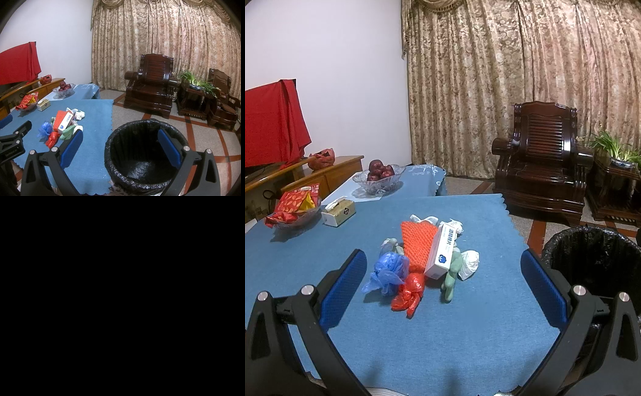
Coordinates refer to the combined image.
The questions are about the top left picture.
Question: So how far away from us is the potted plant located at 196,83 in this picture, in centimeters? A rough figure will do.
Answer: 117 centimeters

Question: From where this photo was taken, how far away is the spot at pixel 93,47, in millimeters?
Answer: 2385 millimeters

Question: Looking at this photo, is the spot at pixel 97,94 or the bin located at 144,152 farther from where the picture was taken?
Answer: the spot at pixel 97,94

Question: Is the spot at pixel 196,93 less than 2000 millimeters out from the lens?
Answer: yes

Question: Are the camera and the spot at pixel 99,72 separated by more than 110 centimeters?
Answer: yes

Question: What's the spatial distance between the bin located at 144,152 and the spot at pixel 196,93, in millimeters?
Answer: 1344 millimeters

